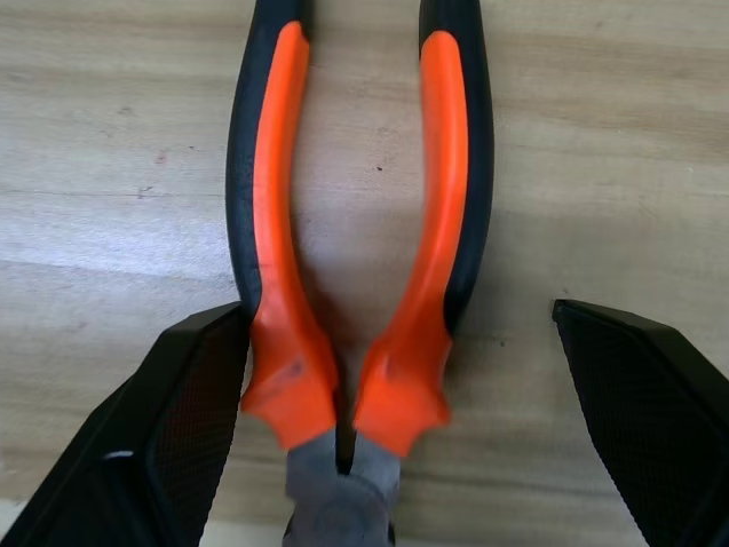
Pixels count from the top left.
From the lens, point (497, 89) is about 10.5 cm away.
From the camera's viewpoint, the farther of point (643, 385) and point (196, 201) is point (196, 201).
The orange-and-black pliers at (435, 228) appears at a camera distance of 9.0 cm.
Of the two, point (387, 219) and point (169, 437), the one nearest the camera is point (169, 437).
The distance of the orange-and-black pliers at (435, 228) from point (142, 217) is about 6.8 cm.
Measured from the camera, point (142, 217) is 10.5 cm away.
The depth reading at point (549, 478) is 10.6 cm.
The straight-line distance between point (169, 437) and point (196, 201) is 6.0 cm.
